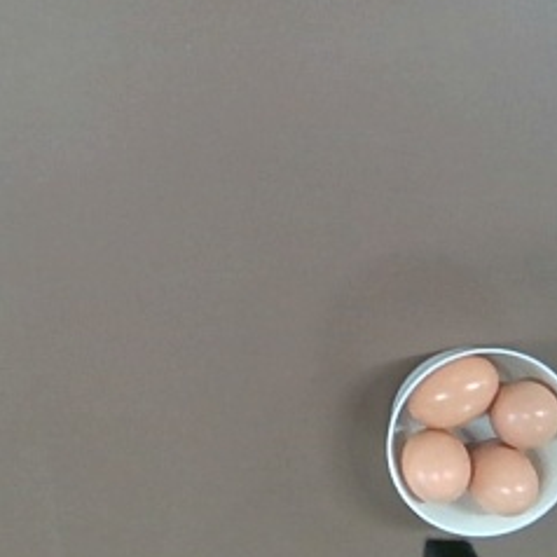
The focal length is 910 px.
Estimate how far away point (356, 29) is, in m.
0.55
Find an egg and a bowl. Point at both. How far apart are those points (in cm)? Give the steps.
Egg: at (457, 394), depth ≈ 54.4 cm
Bowl: at (555, 459), depth ≈ 55.3 cm
Offset across the image ≈ 7.6 cm
Depth offset = 55.3 − 54.4 = 0.9 cm
Straight-line distance = √(offset across the image² + depth offset²) = √(7.6² + 0.9²) = 7.7 cm
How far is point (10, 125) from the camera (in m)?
0.56
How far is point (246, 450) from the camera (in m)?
0.59
